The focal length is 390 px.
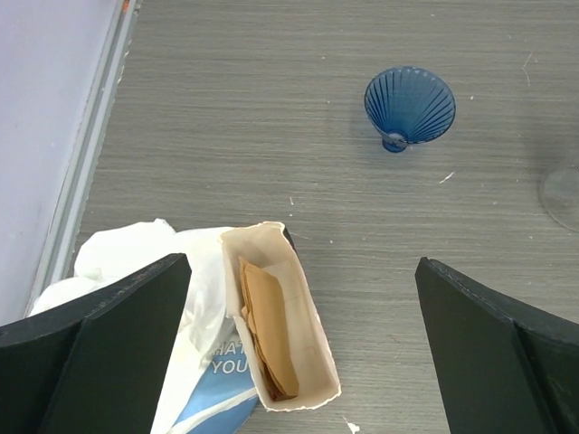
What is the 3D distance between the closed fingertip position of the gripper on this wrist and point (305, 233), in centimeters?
29.2

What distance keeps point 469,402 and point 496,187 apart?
407 millimetres

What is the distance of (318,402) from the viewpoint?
261mm

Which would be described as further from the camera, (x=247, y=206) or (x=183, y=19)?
(x=183, y=19)

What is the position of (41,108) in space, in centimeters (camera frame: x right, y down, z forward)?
(-30.3, -13.3, 48.8)

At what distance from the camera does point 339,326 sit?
40.2 cm

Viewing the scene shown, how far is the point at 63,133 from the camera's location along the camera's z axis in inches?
20.88

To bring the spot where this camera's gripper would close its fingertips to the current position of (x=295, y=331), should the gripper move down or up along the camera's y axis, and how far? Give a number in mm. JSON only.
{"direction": "down", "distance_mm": 69}

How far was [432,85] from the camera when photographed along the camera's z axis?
41.5cm

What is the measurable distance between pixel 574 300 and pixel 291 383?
32.2 centimetres

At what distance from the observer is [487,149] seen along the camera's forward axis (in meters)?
0.46

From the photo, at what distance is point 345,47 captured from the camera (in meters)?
0.53

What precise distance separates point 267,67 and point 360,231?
25.8 cm

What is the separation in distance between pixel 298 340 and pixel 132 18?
52.6cm

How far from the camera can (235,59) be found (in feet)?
1.75

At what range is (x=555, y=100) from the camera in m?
0.48

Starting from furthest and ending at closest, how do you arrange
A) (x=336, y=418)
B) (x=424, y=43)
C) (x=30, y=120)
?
1. (x=424, y=43)
2. (x=30, y=120)
3. (x=336, y=418)

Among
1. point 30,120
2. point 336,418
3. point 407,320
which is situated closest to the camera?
point 336,418

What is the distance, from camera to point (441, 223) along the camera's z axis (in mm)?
436

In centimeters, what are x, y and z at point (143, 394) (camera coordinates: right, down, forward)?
(-4.1, 5.0, 11.2)

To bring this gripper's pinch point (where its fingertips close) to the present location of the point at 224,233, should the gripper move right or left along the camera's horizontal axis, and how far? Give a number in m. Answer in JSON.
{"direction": "left", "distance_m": 0.054}

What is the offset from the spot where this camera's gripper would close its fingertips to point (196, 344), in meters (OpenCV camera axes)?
(-0.085, 0.092, 0.193)

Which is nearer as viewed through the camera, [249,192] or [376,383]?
[376,383]

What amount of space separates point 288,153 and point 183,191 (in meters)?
0.13

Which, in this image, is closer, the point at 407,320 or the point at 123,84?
the point at 407,320

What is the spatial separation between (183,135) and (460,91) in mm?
360

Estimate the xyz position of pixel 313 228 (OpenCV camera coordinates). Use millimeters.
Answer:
(28, 13, 443)
